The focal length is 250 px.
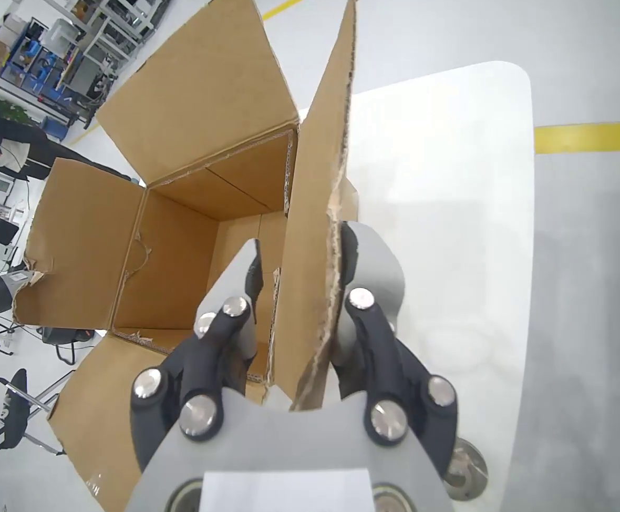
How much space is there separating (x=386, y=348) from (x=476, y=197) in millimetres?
285

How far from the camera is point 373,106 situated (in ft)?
1.258

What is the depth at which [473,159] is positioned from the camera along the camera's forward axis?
11.54 inches

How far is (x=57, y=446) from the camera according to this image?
1.817 metres

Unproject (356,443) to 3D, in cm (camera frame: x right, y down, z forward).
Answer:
(1.0, 4.1, 5.5)

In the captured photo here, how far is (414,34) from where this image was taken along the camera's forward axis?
1.118 metres

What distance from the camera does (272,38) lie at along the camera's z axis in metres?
1.710

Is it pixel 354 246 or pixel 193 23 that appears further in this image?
pixel 193 23

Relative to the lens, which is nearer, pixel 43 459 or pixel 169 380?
pixel 169 380

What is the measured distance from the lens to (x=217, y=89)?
23.8 cm

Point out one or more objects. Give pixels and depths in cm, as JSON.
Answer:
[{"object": "white sticker", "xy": [282, 503], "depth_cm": 4.6}]

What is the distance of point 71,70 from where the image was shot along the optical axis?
3.386 m

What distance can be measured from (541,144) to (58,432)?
1.242m

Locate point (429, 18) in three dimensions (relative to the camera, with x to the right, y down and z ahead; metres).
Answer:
(0.574, -1.130, 1.094)

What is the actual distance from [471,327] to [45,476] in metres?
3.406

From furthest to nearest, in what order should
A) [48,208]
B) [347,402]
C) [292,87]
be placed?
[292,87], [48,208], [347,402]

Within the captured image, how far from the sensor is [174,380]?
0.069 metres

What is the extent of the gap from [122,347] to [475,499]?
0.413m
